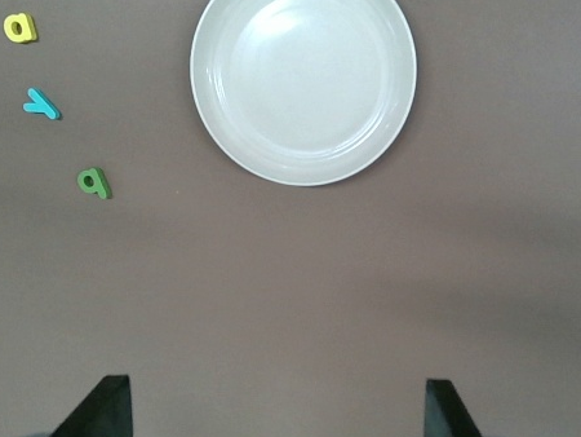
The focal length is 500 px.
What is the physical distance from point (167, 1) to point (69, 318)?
35.6 cm

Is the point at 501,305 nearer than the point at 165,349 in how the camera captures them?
Yes

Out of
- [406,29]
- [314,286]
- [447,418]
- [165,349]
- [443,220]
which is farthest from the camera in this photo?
[165,349]

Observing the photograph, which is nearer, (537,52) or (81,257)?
(537,52)

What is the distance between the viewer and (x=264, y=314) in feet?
1.757

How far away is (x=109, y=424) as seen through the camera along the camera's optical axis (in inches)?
5.43

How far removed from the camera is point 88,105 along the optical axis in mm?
495

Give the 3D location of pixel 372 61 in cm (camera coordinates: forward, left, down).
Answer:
(43.9, -7.3, -14.0)

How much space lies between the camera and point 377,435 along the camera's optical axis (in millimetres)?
561

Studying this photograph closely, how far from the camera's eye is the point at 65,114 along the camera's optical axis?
50.0 centimetres

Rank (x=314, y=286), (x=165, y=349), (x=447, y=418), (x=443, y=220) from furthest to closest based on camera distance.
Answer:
(x=165, y=349), (x=314, y=286), (x=443, y=220), (x=447, y=418)

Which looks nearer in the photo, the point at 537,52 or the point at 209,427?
the point at 537,52

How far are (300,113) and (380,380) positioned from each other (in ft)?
0.974

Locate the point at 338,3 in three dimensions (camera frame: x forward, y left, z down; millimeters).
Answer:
(428, -42, -187)

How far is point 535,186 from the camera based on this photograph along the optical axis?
0.458 metres

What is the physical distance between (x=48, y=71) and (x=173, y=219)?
7.30 inches

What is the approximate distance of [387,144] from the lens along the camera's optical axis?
0.444m

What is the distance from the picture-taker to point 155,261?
0.535 meters

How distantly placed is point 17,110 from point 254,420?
1.365 ft

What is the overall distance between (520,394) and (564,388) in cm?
4.5

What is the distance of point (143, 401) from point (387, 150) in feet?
1.310

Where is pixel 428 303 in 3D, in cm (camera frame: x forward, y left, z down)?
(50.5, -14.1, 8.6)

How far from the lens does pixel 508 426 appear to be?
0.533 m
